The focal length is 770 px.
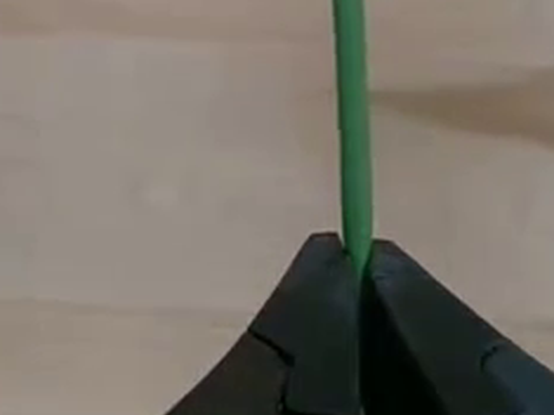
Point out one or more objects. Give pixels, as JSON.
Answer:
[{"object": "green stalk", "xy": [352, 187]}]

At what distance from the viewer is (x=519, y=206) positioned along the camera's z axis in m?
0.240

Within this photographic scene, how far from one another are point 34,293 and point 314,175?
0.100 m

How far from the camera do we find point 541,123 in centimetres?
23.3

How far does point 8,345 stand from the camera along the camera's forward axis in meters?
0.260

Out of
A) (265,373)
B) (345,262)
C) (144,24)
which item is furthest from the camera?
(144,24)

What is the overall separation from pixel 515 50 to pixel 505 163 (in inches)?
1.38

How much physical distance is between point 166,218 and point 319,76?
6.6cm

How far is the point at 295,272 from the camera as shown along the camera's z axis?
9.3 centimetres

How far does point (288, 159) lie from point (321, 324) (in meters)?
0.163

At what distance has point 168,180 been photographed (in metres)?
0.243

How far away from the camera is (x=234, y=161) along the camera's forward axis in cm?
24.1

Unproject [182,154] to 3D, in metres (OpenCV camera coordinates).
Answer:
(-0.030, -0.017, 0.241)

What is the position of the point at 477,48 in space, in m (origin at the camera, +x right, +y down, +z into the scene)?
(0.061, -0.049, 0.228)

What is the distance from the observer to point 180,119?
0.780 ft

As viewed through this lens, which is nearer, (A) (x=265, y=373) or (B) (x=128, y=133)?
(A) (x=265, y=373)

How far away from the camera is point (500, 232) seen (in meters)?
0.243

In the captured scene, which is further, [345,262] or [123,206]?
[123,206]
